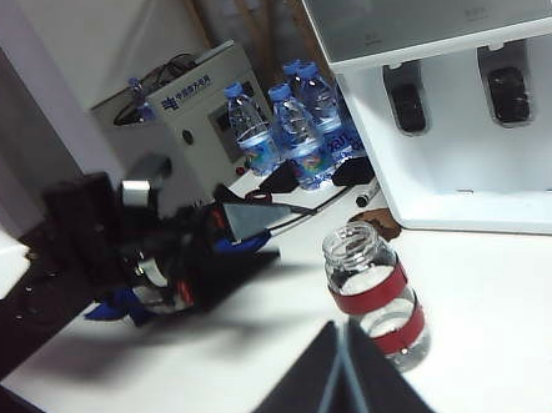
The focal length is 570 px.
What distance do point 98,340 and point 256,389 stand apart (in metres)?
0.317

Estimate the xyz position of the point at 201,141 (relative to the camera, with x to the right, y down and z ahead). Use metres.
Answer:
(-0.278, -0.245, 2.170)

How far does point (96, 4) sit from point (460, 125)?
2.276 m

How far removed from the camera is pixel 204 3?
8.514 ft

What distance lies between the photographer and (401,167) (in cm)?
63.3

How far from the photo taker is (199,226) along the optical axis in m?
0.544

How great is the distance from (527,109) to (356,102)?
18.0 cm

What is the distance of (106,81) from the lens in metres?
2.511

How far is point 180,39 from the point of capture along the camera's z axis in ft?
8.942

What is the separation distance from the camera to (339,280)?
1.489 feet

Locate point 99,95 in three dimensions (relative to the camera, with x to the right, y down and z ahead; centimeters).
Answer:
(-74.3, -47.2, 248.7)

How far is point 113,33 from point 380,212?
2.130 meters

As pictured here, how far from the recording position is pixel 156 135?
2182 mm

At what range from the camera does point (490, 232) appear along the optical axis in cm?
58.4

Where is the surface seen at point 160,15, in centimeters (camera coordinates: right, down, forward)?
(-52.8, -87.9, 265.9)

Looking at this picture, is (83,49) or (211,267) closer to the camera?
(211,267)

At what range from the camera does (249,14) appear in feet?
7.893

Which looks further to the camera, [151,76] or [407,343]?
[151,76]

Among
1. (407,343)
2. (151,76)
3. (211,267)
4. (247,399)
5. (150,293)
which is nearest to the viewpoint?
(407,343)

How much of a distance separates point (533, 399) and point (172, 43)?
2.566 meters

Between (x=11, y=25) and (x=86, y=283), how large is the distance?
2.187 meters

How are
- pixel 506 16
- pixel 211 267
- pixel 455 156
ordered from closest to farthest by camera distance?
pixel 506 16
pixel 211 267
pixel 455 156

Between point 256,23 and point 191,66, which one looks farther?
point 256,23
